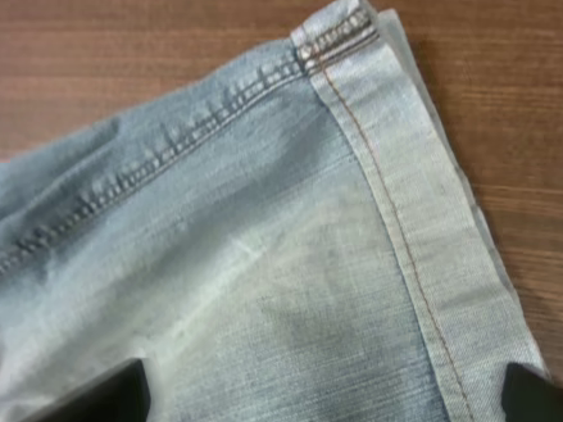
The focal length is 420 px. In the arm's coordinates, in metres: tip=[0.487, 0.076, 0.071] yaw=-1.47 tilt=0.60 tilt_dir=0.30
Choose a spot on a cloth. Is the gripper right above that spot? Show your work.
Cloth: pixel (237, 237)
Spot straight below the gripper: (359, 342)
Offset right in the picture: about -0.055 m
Offset up in the picture: about 0.044 m
Picture right, in the arm's axes = (cos(yaw), sin(yaw)) = (cos(-1.47), sin(-1.47)) = (0.101, -0.995)
Picture up, in the arm's axes = (-sin(yaw), cos(yaw)) = (0.995, 0.101)
Move = offset right * picture right + offset up * picture up = -0.055 * (0.101, -0.995) + 0.044 * (0.995, 0.101) = (0.038, 0.059) m
Goal = tip + move = (0.487, 0.076) + (0.038, 0.059) = (0.525, 0.135) m
Length of the move = sqrt(0.038^2 + 0.059^2) = 0.070 m
Lined up (within 0.02 m)? 0.070 >= 0.02, so no
